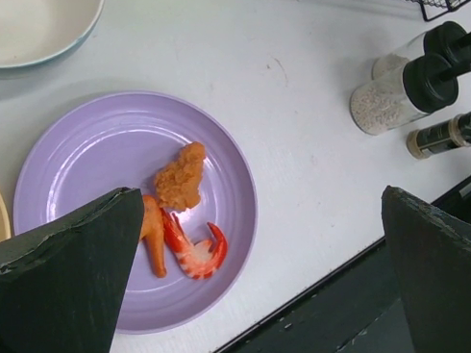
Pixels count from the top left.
To get the black cap at pixel [449, 40] more centred, should the arm rotate the camera a bit right?
[a] no
[b] yes
[b] yes
If x were measured rightward from the left edge, which of the black cap at pixel [449, 40] and the image centre would have the higher x, the centre or the object?
[a] the object
[b] the centre
[a] the object
